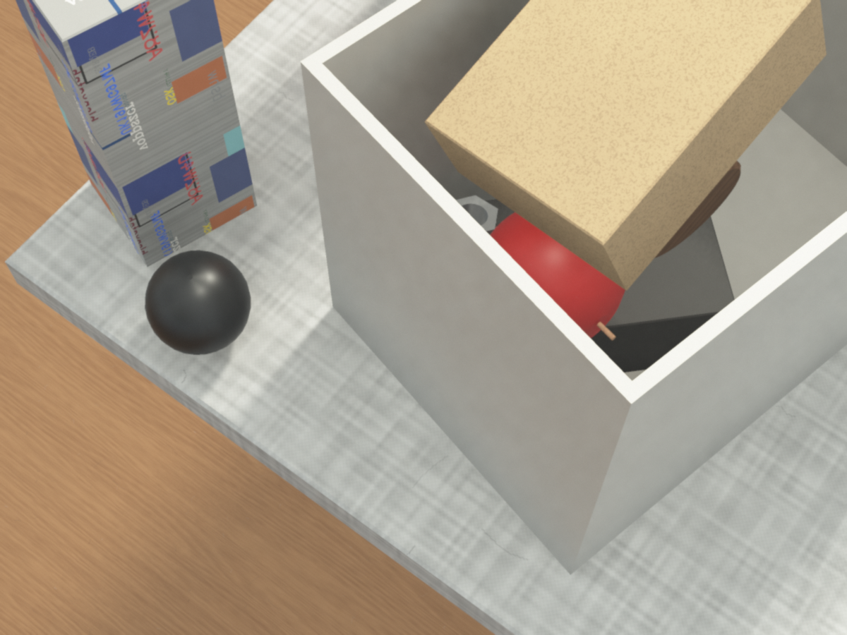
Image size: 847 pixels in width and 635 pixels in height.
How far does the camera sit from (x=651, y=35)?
53.8 centimetres

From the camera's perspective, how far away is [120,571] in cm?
144.6

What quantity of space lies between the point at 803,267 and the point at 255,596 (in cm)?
103.8

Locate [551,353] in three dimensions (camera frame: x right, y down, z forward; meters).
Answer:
(0.050, 0.014, 0.510)

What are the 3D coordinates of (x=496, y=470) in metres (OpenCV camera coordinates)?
(0.037, 0.078, 0.668)

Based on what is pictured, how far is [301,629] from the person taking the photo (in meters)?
1.416

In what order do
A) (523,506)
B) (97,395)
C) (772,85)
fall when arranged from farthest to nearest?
(97,395) > (523,506) > (772,85)

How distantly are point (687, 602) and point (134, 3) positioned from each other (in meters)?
0.395

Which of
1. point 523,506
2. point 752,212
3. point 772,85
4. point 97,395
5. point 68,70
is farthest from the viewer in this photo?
point 97,395

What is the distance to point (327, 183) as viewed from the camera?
614 millimetres

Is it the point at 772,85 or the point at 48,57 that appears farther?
the point at 48,57

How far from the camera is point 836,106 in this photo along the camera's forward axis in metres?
0.757

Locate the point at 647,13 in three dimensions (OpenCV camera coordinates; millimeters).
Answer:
(93, -126, 543)

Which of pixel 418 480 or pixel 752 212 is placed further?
pixel 752 212

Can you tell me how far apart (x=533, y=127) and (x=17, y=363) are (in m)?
1.156

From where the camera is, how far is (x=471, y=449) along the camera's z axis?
683 millimetres

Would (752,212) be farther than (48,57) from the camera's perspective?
Yes

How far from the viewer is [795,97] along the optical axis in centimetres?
78.3

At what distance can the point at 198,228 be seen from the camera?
2.471 ft

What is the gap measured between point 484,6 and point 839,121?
27.0 centimetres

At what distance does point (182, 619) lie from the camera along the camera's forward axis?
1421mm

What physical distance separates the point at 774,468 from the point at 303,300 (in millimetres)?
274

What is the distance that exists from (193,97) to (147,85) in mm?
32
